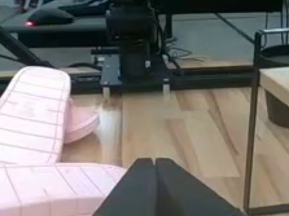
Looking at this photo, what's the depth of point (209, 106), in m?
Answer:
About 0.691 m.
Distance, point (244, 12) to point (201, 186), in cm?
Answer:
About 105.5 cm.
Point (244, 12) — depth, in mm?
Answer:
About 1082 mm.
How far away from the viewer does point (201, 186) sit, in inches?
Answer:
About 3.5 in.
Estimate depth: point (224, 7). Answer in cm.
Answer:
About 106.4 cm.
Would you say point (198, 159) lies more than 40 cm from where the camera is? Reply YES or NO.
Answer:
YES.
